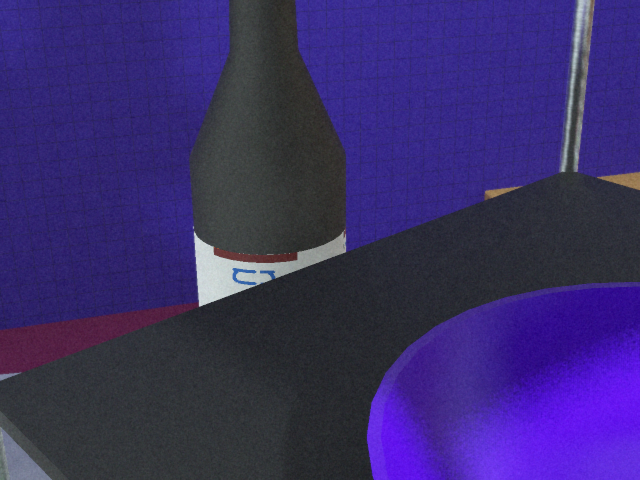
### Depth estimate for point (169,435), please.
25.4 centimetres

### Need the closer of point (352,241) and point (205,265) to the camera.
Point (205,265)

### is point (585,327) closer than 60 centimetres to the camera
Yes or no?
Yes

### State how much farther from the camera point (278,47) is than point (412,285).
8.9 centimetres

